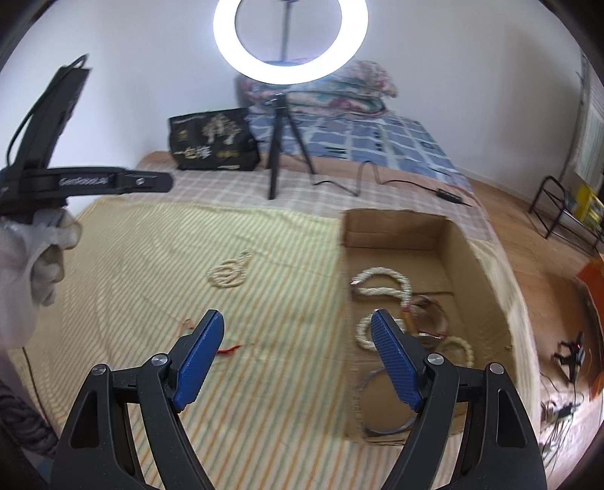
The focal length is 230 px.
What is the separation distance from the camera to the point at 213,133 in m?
0.458

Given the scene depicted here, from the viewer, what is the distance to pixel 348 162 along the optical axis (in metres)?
0.536

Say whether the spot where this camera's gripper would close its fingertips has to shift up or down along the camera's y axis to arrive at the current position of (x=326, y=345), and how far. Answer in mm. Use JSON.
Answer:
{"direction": "down", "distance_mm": 61}

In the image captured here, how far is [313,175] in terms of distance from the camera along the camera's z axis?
484mm

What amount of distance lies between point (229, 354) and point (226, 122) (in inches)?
18.05

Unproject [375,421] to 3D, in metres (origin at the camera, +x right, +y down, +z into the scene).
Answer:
(0.071, 0.155, 0.160)

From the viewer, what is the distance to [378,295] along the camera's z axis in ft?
0.842

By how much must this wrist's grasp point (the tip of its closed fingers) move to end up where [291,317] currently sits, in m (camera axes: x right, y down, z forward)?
(-0.008, 0.036, 0.116)

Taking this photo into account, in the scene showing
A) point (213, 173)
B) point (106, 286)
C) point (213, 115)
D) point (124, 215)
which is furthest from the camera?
point (213, 173)

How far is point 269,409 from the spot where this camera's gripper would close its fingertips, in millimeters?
121

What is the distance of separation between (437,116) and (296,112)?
38.73 inches

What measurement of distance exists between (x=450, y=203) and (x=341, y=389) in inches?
17.37

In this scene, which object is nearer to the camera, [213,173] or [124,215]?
[124,215]

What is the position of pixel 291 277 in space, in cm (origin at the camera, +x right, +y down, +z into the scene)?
(-0.7, 3.4, 28.5)

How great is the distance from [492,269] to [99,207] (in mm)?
824

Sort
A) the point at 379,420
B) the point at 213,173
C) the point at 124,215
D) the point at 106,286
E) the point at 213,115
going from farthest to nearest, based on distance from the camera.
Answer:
the point at 213,173 > the point at 213,115 > the point at 124,215 > the point at 106,286 > the point at 379,420

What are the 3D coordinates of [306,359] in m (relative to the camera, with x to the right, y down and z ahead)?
(0.009, 0.108, 0.212)

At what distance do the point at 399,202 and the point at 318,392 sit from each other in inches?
14.51

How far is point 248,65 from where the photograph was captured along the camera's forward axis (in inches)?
11.93

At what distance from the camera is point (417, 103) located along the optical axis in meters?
1.154

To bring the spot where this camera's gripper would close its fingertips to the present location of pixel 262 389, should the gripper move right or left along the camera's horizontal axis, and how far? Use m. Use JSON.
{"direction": "left", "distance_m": 0.034}

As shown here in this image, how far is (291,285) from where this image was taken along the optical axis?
276 mm

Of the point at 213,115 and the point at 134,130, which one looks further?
the point at 134,130

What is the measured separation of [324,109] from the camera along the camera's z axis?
0.966m

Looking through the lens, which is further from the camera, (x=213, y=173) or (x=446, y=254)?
(x=213, y=173)

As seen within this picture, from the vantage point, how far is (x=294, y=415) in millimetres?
172

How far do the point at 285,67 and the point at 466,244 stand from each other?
38.4 centimetres
